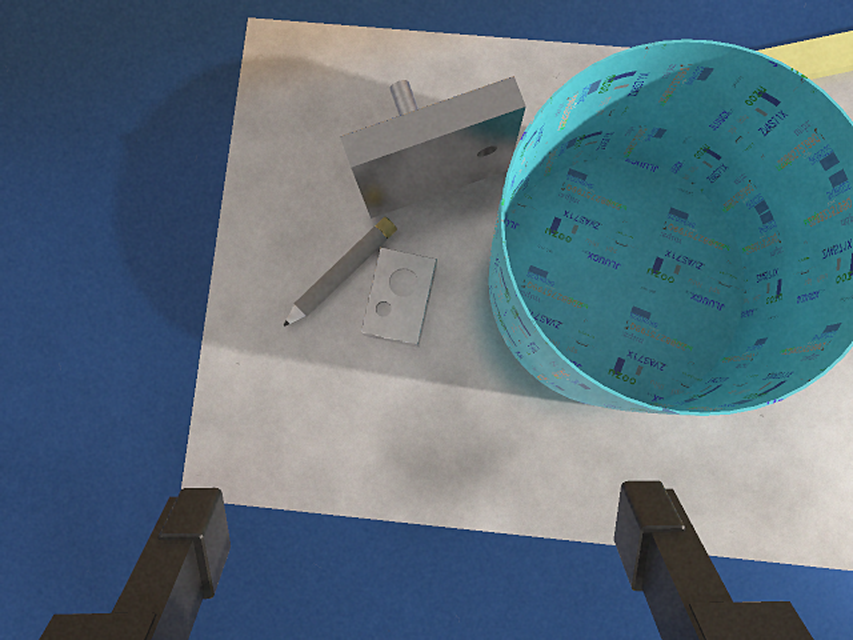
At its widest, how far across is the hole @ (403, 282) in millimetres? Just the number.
22
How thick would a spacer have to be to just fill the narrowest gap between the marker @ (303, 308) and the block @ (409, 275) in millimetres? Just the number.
4
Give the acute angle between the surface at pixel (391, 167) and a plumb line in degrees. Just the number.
0
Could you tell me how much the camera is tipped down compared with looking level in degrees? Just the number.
82
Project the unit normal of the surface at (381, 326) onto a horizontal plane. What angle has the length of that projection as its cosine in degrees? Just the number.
90
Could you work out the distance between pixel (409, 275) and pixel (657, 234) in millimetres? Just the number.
192
